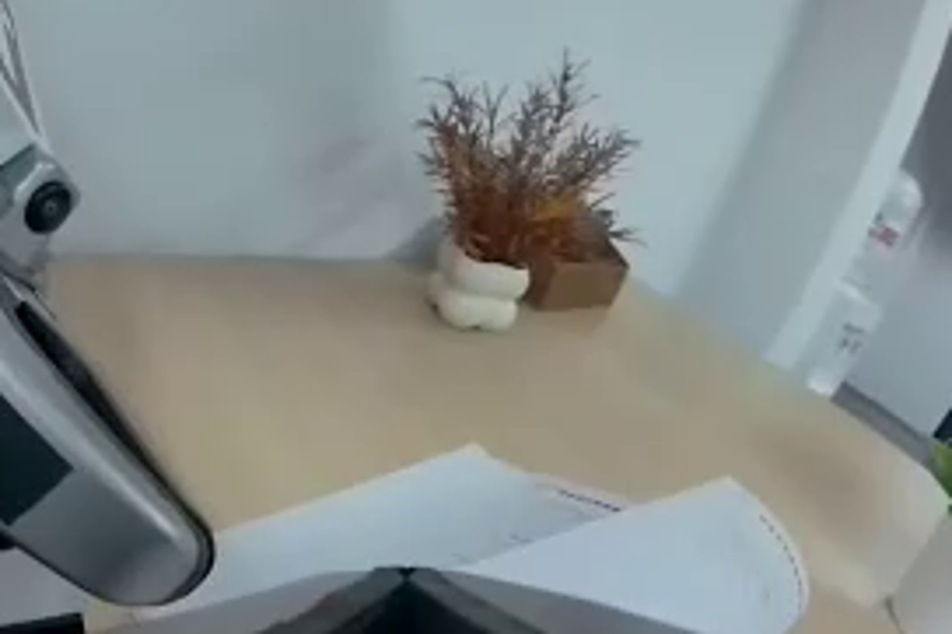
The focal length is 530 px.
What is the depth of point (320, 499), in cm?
30.4
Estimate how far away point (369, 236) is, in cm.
67.8
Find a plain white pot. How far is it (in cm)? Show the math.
Position in the image: (474, 295)
Opposite edges: (430, 277), (516, 307)
Size in the image = sqrt((516 - 430)**2 + (307 - 277)**2) = 91 px
True size ~ 9.8 cm
Distance = focal length * true size / size in the image = 530 * 9.8 / 91 = 57.1 cm
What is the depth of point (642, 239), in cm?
105.7
